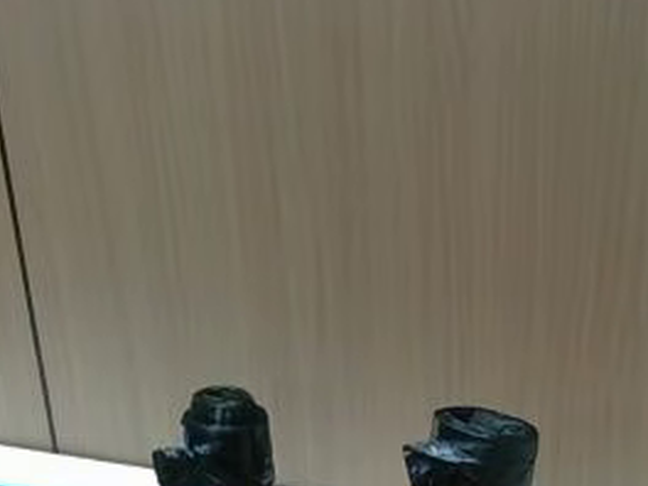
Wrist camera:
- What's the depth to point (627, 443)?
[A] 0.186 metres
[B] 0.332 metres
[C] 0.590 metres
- [C] 0.590 metres
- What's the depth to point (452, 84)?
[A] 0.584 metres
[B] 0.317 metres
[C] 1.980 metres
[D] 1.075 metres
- [A] 0.584 metres
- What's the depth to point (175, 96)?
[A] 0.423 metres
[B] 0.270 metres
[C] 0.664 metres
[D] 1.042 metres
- [C] 0.664 metres
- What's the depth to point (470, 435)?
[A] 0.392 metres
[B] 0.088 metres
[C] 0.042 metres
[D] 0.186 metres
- [A] 0.392 metres
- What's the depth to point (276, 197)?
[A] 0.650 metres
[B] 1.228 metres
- [A] 0.650 metres
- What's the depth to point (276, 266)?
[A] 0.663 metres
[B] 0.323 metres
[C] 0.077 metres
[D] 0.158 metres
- [A] 0.663 metres
